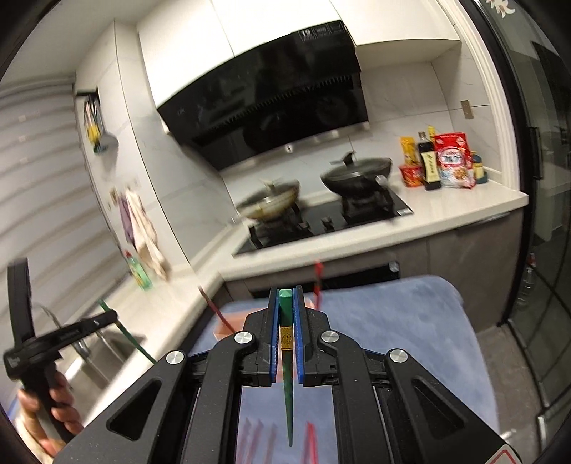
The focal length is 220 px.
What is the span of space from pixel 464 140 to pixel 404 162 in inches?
17.00

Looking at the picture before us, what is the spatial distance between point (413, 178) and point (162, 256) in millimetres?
1225

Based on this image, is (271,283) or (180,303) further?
(271,283)

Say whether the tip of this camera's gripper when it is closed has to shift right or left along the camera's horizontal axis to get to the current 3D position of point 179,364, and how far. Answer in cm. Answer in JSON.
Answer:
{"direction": "left", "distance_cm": 3.7}

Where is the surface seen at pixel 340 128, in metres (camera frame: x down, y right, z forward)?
(-0.565, 0.270, 1.002)

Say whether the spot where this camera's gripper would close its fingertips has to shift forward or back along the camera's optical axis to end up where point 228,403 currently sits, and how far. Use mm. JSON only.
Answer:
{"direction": "back", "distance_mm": 82}

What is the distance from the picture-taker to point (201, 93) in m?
0.741

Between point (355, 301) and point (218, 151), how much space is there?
39.99 inches

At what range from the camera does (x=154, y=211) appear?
0.819 metres

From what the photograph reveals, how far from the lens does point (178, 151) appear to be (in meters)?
0.956

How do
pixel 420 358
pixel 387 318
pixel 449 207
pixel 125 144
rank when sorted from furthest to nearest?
1. pixel 125 144
2. pixel 449 207
3. pixel 387 318
4. pixel 420 358

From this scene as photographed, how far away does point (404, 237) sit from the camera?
65.1cm

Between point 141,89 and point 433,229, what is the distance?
4.494 ft

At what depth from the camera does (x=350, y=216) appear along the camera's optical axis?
0.889 m

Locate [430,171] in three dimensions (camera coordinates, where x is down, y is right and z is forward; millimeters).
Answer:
(-304, 634, 799)

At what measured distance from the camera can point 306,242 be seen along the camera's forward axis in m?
0.815

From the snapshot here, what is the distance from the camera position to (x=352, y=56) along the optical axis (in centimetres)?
60.2

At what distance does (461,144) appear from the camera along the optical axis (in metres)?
0.662

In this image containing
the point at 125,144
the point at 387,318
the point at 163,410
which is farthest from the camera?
the point at 125,144

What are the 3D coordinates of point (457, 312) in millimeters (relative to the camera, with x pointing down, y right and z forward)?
(157, 370, 355)

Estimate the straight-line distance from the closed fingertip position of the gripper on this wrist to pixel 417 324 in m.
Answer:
0.406

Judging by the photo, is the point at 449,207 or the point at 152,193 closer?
the point at 449,207

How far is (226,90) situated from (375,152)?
0.826 meters

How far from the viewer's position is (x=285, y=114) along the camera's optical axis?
3.089 ft

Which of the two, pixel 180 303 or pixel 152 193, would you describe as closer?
pixel 180 303

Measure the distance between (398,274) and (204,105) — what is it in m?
1.047

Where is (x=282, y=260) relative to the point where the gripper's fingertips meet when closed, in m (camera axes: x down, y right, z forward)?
(0.036, -0.017, 0.648)
